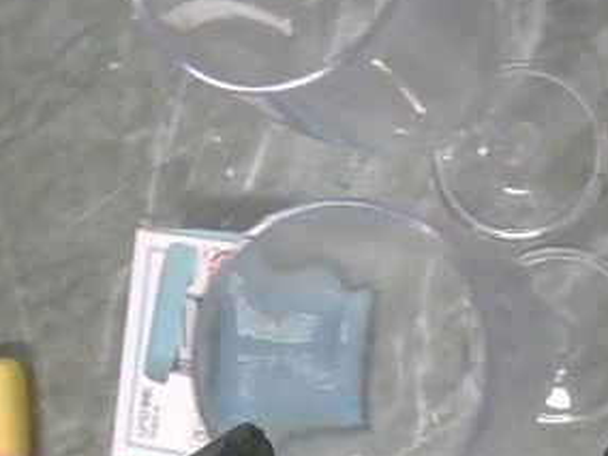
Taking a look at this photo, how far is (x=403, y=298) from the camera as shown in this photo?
1.192 ft

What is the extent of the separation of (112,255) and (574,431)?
0.21 metres

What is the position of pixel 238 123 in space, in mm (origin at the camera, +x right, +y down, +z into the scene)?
(-25, -43, 406)

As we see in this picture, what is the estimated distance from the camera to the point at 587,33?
0.35 m

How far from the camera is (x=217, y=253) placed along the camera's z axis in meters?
0.37

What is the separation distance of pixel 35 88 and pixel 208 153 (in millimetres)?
94

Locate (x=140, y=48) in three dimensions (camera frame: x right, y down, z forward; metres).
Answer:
(-0.068, -0.076, 0.430)

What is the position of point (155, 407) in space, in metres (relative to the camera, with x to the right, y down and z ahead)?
(-0.057, 0.071, 0.372)

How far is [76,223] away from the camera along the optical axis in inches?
17.16

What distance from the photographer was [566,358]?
1.105 feet

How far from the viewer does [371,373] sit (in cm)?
36.4

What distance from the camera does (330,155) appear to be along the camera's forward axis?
1.268ft

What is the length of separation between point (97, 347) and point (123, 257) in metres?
0.04

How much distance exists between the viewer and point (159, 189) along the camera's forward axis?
1.376ft

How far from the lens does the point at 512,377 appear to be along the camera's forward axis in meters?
0.34

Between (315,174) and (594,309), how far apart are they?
12.7cm
